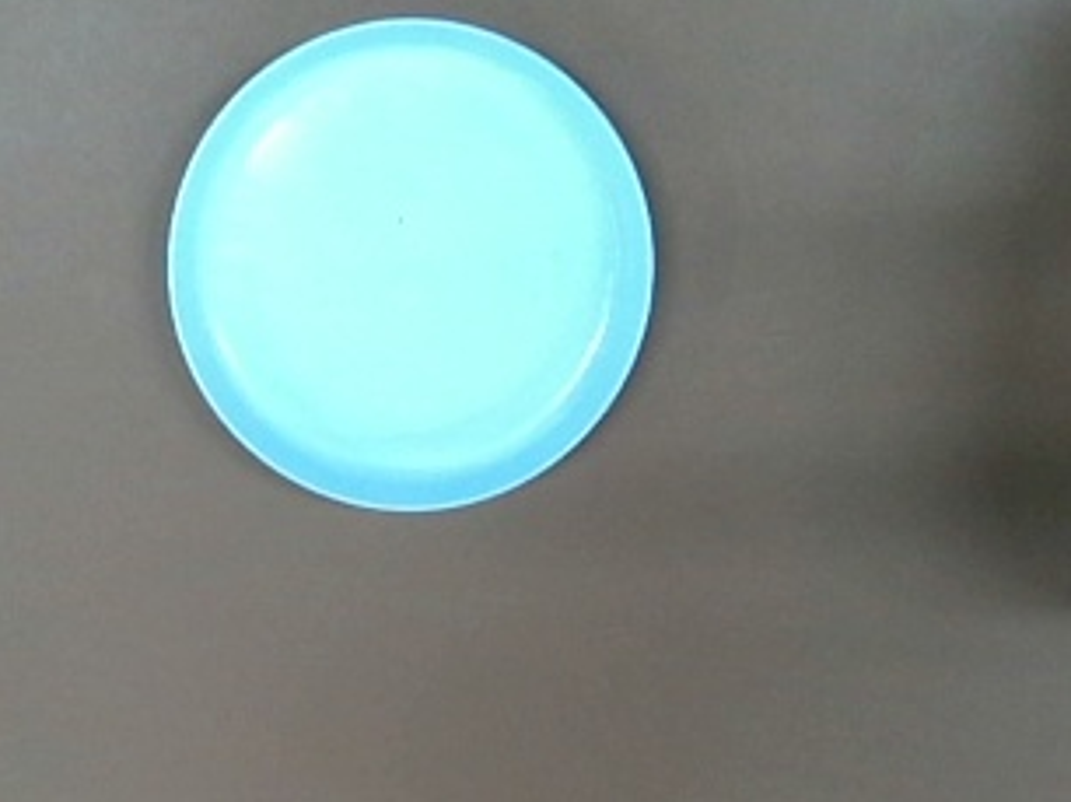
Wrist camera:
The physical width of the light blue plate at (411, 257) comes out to 7.4 in.
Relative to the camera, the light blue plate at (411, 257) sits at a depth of 20.9 in.
